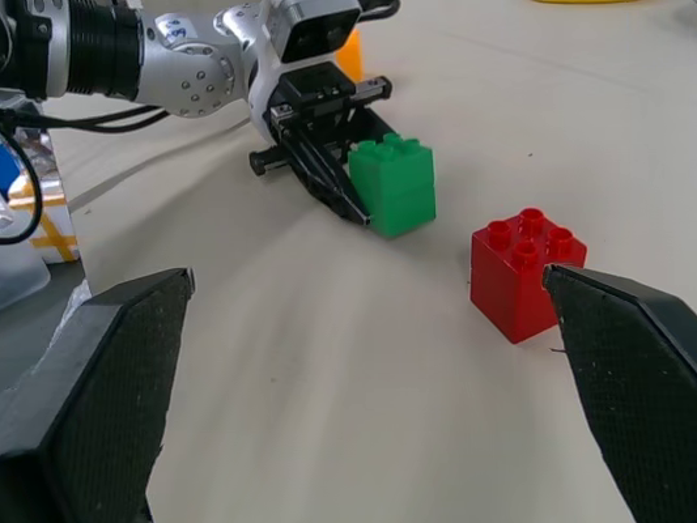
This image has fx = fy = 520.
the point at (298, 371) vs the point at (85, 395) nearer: the point at (85, 395)
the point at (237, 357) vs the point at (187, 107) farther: the point at (187, 107)
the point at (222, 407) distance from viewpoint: 201 mm
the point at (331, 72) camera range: 302 mm
